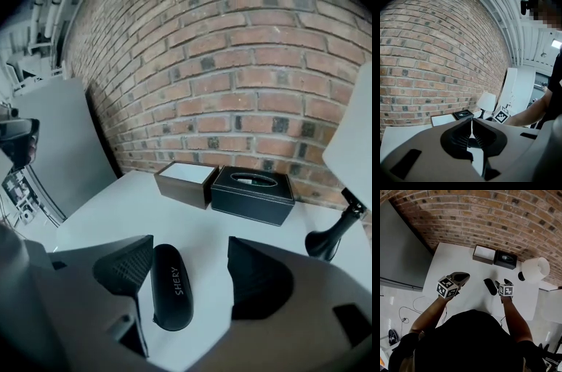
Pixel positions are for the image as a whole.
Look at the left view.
- Is it the black leather-look tissue box @ <253, 192> or the brown rectangular box @ <186, 181> that's closer to the camera?
= black leather-look tissue box
- Give me the depth of the surface at <193, 242>. Measure in centimetres. Digits only.
= 25.7
- In terms of distance to the camera, which is greater: the surface at <194, 138> or the surface at <196, 244>?
= surface at <194, 138>
- Quick one: the surface at <185, 146> or the surface at <234, 125>, which is farther out from the camera?
= surface at <185, 146>
- Work out whether the surface at <266, 247> or the surface at <203, 125> is the more distant one.
= surface at <203, 125>
- In three-dimensional space, how far apart are the brown rectangular box @ <186, 181> and the black leather-look tissue box @ <253, 192> (centimetres)? Digits only.
= 17.8
